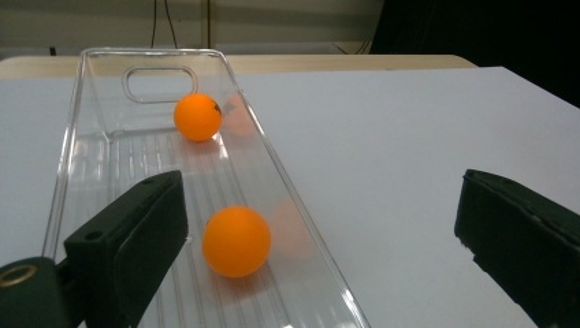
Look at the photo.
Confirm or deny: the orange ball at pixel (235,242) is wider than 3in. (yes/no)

No.

